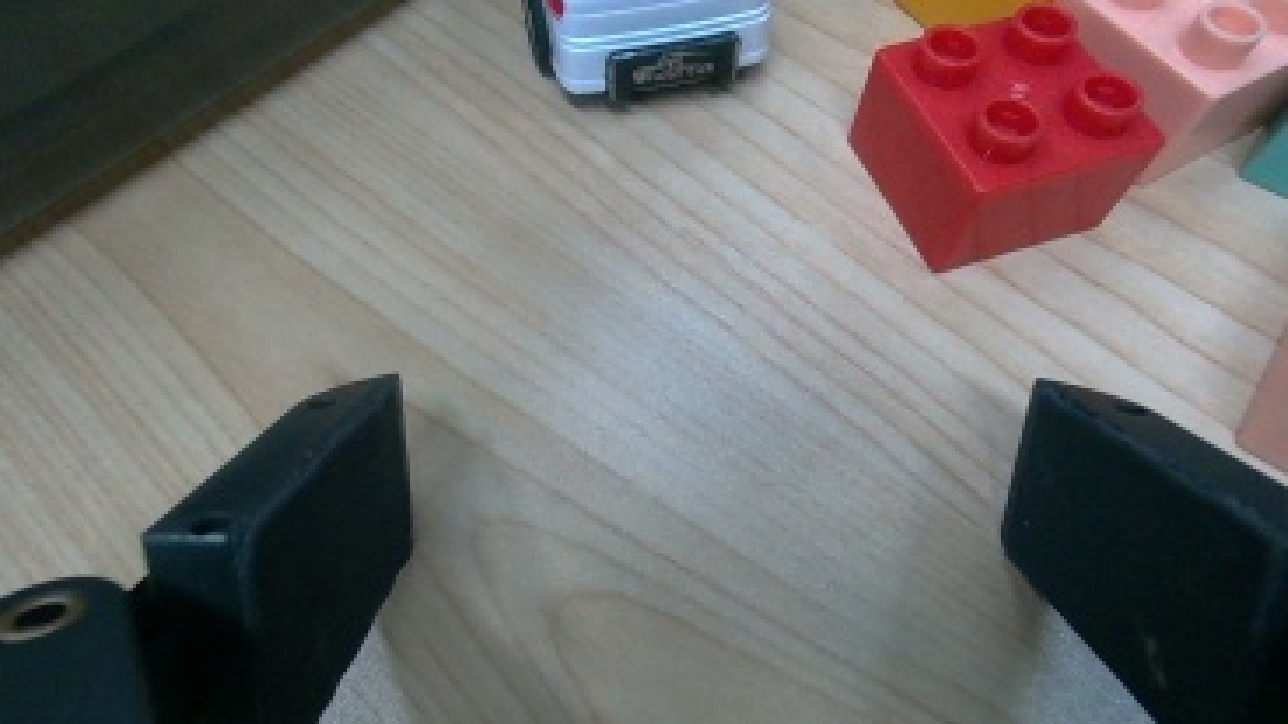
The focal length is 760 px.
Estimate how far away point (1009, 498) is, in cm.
9.8
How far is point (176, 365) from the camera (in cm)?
11.4
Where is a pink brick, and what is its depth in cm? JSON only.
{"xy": [1219, 33], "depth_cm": 11.2}
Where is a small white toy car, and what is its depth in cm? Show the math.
Pixel: (642, 29)
Edge pixels: (530, 36), (768, 36)
Span in pixels = 768 - 530 = 238 px
Actual span ~ 4.2 cm
Depth = focal length * actual span / span in pixels = 760 * 4.2 / 238 = 13.4 cm
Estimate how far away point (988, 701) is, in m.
0.092
